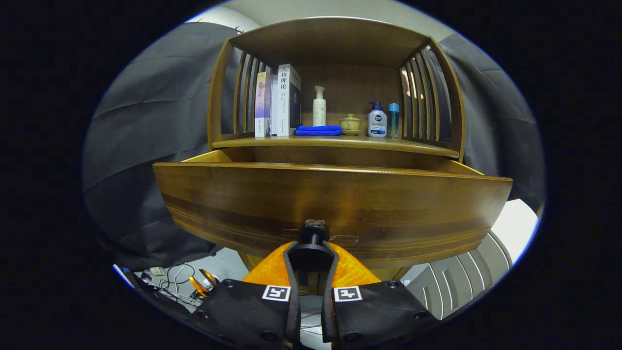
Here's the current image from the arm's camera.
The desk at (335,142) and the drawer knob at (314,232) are 18.3cm apart.
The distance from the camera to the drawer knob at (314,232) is 13.6cm.
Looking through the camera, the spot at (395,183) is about 12.0cm away.
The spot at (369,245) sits 14.6cm from the camera.
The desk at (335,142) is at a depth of 26.1cm.
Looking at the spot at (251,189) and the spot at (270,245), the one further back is the spot at (270,245).
